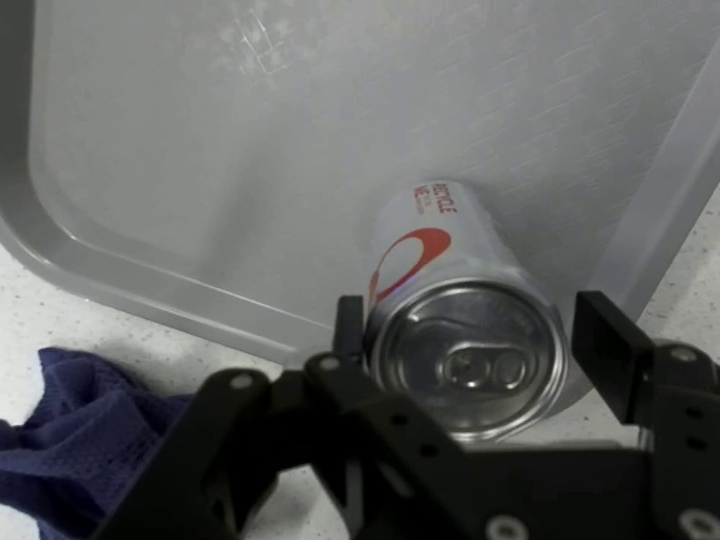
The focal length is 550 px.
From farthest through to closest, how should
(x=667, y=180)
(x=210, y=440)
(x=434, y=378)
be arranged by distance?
(x=667, y=180), (x=434, y=378), (x=210, y=440)

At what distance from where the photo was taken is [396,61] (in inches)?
8.71

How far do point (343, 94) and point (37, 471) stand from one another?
19.6 cm

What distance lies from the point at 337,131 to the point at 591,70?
105 mm

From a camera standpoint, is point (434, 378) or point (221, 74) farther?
point (221, 74)

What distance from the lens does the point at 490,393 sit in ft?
0.51

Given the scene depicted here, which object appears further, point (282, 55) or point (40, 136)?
point (40, 136)

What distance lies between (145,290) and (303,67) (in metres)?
0.13

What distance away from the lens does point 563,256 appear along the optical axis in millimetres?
244

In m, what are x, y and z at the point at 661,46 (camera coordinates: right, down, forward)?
(0.115, -0.086, 0.206)

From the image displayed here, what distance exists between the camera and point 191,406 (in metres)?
0.11

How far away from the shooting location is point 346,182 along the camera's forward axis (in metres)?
0.24

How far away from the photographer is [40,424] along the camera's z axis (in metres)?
0.31

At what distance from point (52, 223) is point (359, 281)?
15.4 cm

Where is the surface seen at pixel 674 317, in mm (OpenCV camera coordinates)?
(146, 22, 251)

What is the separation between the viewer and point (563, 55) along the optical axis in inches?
8.34

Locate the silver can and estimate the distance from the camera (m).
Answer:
(466, 311), 0.148 m

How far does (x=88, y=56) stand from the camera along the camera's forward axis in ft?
0.78
